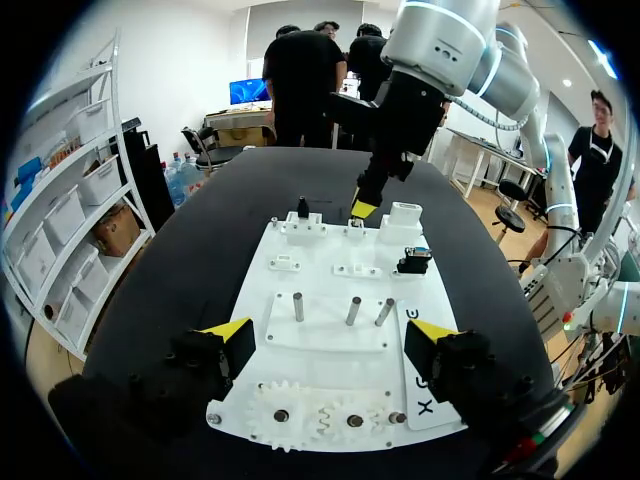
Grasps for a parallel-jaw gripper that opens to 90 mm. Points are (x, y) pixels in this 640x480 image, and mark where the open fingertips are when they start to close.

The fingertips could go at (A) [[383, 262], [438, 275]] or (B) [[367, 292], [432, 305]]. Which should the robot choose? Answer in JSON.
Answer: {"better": "A", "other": "misses"}

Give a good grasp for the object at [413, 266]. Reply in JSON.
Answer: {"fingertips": [[401, 251], [423, 285]]}

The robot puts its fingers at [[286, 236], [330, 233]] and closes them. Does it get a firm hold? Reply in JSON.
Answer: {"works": false, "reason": "misses"}

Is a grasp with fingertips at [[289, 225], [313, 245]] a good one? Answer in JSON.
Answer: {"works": false, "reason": "misses"}

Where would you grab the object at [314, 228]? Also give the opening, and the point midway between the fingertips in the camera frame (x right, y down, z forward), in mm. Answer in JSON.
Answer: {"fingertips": [[284, 218], [323, 214]], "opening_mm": 58, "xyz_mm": [-38, -41, 305]}

